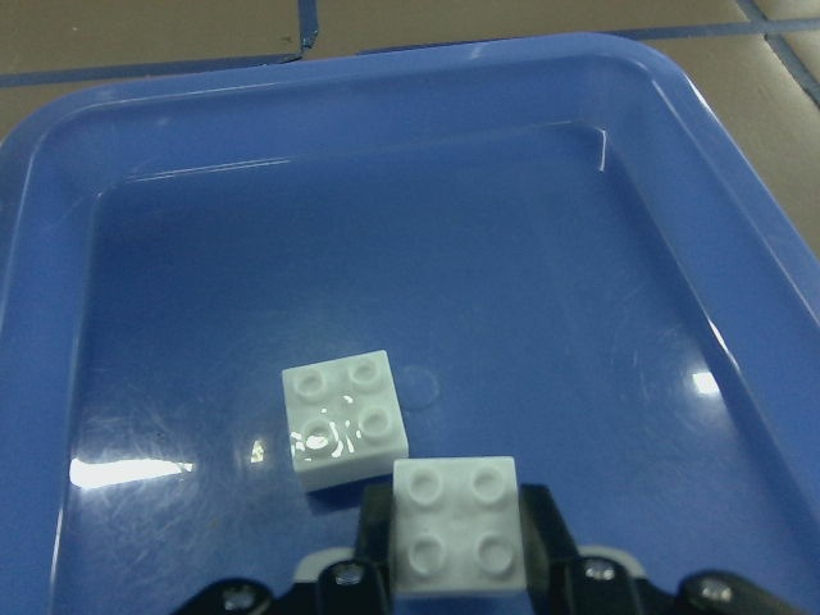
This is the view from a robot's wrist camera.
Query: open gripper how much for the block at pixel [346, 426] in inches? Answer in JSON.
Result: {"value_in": 1.3}
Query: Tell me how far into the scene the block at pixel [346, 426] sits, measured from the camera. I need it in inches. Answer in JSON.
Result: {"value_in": 6.8}
